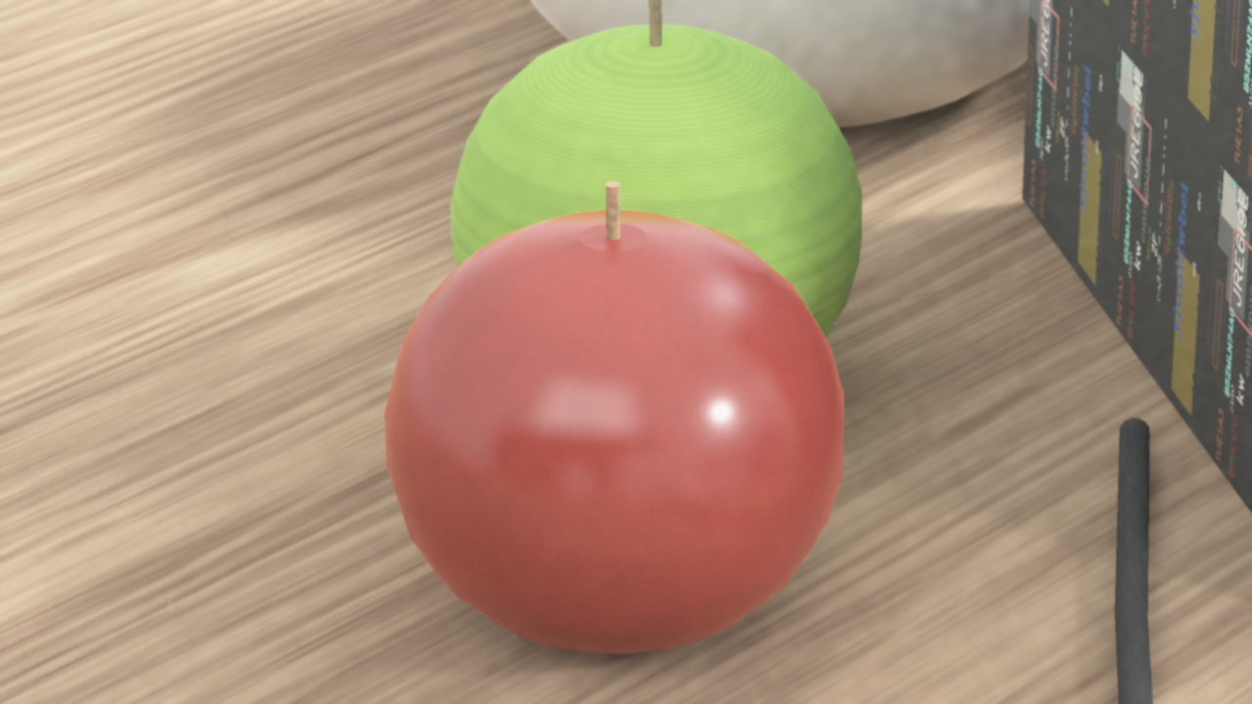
The difference in camera distance, pixel x=561, y=14 minus pixel x=1176, y=196, is 5.1 inches.
The distance from the camera to pixel x=1116, y=144 is 32.7 inches.
The Euclidean distance from pixel x=1116, y=144 to pixel x=1176, y=196 measures 1.5 inches.
From the lens, pixel x=434, y=267 is about 34.5 inches away.
Comparing pixel x=827, y=94 and pixel x=231, y=511, the more distant object is pixel x=827, y=94.
Pixel x=1110, y=218 has a depth from the camera of 33.1 inches.
